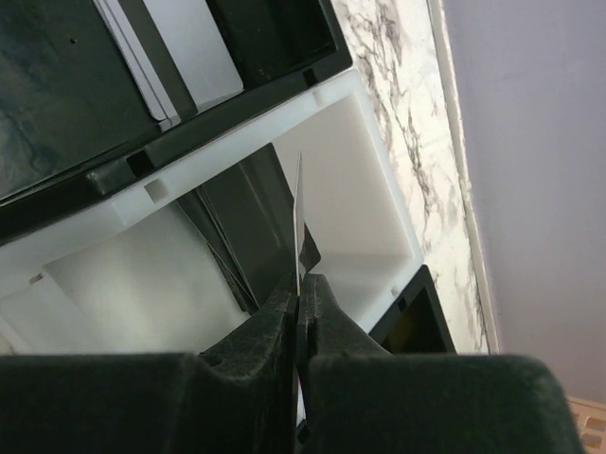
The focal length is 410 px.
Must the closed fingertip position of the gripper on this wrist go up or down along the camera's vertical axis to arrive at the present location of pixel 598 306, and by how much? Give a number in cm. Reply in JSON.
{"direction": "down", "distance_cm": 6.6}

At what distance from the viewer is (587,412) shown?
1.176ft

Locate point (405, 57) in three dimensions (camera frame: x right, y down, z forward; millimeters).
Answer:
(96, -157, 375)

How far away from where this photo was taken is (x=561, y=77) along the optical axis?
37.9cm

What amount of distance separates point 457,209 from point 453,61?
163 millimetres

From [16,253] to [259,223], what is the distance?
0.407 feet

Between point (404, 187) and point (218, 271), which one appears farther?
point (404, 187)

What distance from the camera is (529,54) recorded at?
39.3 centimetres

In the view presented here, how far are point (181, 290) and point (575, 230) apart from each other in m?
0.40

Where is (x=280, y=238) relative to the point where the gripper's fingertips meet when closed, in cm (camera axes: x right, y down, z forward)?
(-1.4, -1.2, 9.9)

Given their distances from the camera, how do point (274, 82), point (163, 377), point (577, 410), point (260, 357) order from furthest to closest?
1. point (577, 410)
2. point (274, 82)
3. point (260, 357)
4. point (163, 377)

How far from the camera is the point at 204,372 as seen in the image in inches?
1.33

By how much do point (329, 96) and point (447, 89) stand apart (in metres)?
0.29

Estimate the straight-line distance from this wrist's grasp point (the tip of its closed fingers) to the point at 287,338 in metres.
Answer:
0.06

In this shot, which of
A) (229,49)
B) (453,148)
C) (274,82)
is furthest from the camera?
(453,148)

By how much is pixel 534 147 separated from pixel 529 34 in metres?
0.11

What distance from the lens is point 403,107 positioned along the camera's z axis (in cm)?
37.3

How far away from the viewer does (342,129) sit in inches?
8.51

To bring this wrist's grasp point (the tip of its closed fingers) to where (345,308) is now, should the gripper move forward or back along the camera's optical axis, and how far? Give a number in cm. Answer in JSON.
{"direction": "forward", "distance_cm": 7.1}

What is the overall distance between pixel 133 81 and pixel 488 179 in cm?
39.2

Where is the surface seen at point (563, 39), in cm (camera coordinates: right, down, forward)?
(24.4, -17.6, 36.9)

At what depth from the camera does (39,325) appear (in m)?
0.15

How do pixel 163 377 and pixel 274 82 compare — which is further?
pixel 274 82

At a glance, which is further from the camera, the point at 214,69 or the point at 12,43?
the point at 214,69

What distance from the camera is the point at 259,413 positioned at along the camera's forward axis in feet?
0.17

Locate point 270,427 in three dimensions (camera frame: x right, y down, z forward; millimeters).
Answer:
(-4, 27, 55)

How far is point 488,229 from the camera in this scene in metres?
0.48
